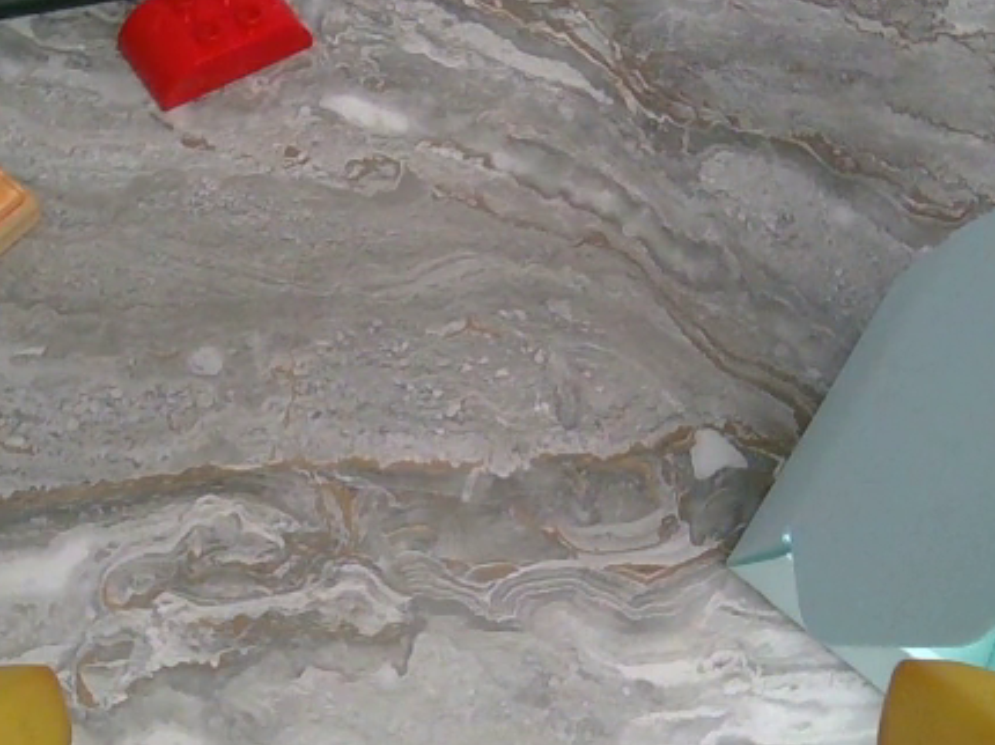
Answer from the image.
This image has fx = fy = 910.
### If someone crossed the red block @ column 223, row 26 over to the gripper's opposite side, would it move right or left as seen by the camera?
right

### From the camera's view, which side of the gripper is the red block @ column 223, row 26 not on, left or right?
right

